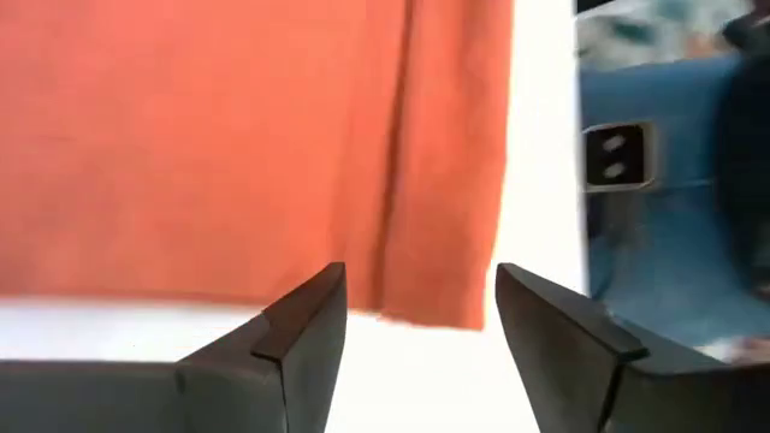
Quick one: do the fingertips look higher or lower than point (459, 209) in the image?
In the image, the fingertips appear lower than point (459, 209).
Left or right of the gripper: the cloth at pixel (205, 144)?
Left, judging by the image.
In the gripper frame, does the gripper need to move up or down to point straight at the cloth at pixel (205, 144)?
You'd move up.
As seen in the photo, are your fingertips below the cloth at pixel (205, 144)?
Yes.
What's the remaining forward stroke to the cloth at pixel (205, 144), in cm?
3.3 centimetres in the pointing direction.
